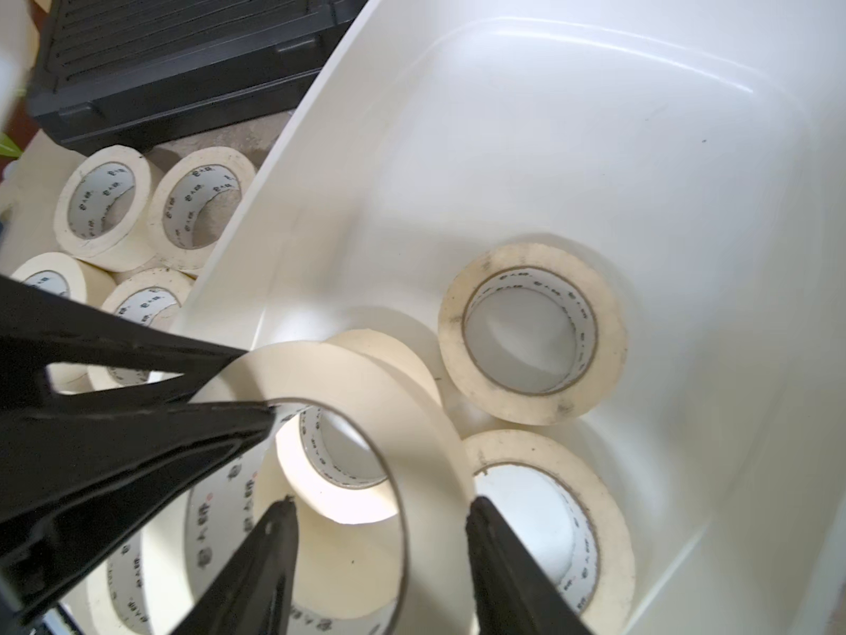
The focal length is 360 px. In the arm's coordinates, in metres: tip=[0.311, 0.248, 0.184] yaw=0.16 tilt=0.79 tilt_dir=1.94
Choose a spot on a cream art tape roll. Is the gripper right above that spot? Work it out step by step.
Cream art tape roll: pixel (544, 270)
Going straight down, the gripper lands at: (384, 516)
Gap right in the picture: about 0.083 m
Gap up in the picture: about 0.121 m
Picture right, in the arm's axes = (cos(yaw), sin(yaw)) = (cos(0.16), sin(0.16)) = (0.987, 0.159)
Picture up, in the arm's axes = (-sin(yaw), cos(yaw)) = (-0.159, 0.987)
Move = gap right * picture right + gap up * picture up = 0.083 * (0.987, 0.159) + 0.121 * (-0.159, 0.987) = (0.063, 0.133) m
New position = tip + move = (0.311, 0.248) + (0.063, 0.133) = (0.374, 0.381) m
Distance to move = sqrt(0.063^2 + 0.133^2) = 0.147 m
Lined up (within 0.02 m)? 0.147 >= 0.02, so no
